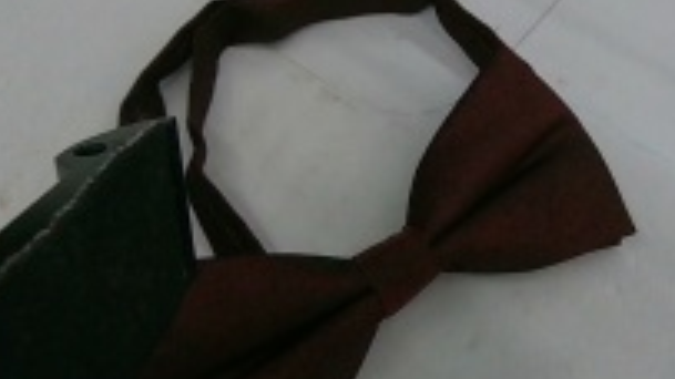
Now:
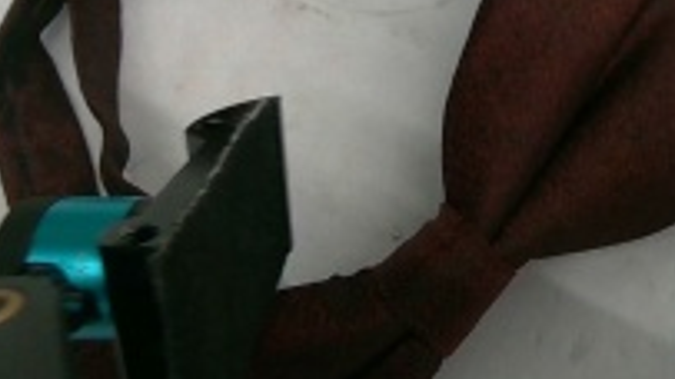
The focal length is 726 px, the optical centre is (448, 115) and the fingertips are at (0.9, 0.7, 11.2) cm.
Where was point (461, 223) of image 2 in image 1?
[414, 231]
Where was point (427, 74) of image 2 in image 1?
[408, 153]
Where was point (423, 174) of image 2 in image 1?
[394, 211]
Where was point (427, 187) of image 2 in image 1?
[395, 220]
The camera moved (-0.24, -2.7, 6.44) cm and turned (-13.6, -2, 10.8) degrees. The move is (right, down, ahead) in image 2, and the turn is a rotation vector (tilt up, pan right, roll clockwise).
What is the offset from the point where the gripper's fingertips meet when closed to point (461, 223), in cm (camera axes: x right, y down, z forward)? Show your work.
Match in image 1: (414, 231)
Lens distortion: small
Without the rotation = (414, 231) rotated by (13.6, 2, -10.8) degrees = (445, 60)
Disparity in y = 60 − 223 = -163 px
Pixels from centre = 60 − 115 = -55 px
Depth = (focal length × move down − pixels from centre × move ahead) / disparity = (726 × (-2.7) − (-55) × 6.44) / (-163) = (-1960.2 − (-354.2)) / (-163) = -1606 / (-163) = 9.9 cm
Right of the camera = (x − centre x) × depth / focal length = (461 − 448) × 9.9 / 726 = 0.2 cm
Down from the camera = (y − centre y) × depth / focal length = (223 − 115) × 9.9 / 726 = 1.5 cm
From the fingertips = (right, down, depth) − fingertips = (0.2, 1.5, 9.9) − (0.9, 0.7, 11.2) = (-0.7, 0.8, -1.3) cm
If I closed now, would that point be between the fingertips? yes
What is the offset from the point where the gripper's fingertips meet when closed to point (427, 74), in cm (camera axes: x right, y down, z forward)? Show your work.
Match in image 1: (408, 153)
Lens distortion: small
Without the rotation = (408, 153) rotated by (13.6, 2, -10.8) degrees = (424, -15)
Disparity in y = -15 − 74 = -89 px
Pixels from centre = -15 − 115 = -130 px
Depth = (focal length × move down − pixels from centre × move ahead) / disparity = (726 × (-2.7) − (-130) × 6.44) / (-89) = (-1960.2 − (-837.2)) / (-89) = -1123 / (-89) = 12.6 cm
Right of the camera = (x − centre x) × depth / focal length = (427 − 448) × 12.6 / 726 = -0.4 cm
Down from the camera = (y − centre y) × depth / focal length = (74 − 115) × 12.6 / 726 = -0.7 cm
From the fingertips = (right, down, depth) − fingertips = (-0.4, -0.7, 12.6) − (0.9, 0.7, 11.2) = (-1.3, -1.4, 1.4) cm
If I closed now, would that point be between the fingertips? no
